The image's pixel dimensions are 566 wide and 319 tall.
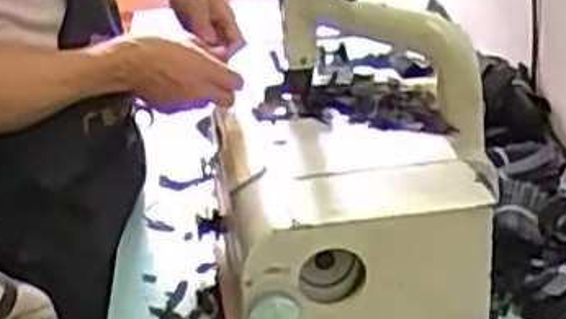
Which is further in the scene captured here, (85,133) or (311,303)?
(85,133)

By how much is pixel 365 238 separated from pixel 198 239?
0.247 meters

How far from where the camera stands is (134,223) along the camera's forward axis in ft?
3.388

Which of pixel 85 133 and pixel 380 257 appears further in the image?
pixel 85 133

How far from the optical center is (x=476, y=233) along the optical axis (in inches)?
31.90

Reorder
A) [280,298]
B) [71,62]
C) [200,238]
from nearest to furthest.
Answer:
1. [280,298]
2. [71,62]
3. [200,238]

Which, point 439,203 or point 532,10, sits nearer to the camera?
point 439,203

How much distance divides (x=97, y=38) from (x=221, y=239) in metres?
0.233

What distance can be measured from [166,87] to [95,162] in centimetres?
13.3

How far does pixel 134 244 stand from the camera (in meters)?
1.009

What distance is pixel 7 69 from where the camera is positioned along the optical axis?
823 mm

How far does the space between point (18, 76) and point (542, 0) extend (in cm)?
64.9

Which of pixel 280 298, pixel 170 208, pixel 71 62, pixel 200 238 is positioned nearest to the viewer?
pixel 280 298

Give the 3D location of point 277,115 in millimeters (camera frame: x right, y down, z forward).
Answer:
(-6, -45, 975)

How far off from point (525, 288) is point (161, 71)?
0.396 meters

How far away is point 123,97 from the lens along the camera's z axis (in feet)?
3.049

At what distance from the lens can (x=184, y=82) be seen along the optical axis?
0.917m

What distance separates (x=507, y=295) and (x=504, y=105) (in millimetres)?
322

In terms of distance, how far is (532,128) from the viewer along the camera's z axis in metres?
1.116

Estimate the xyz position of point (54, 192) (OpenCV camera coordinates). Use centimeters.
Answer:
(-21.6, 3.1, 92.0)

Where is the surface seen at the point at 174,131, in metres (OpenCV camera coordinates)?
(-0.131, -0.034, 1.165)

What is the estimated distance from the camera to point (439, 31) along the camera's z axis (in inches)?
35.01

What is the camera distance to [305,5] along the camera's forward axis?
91.2 centimetres
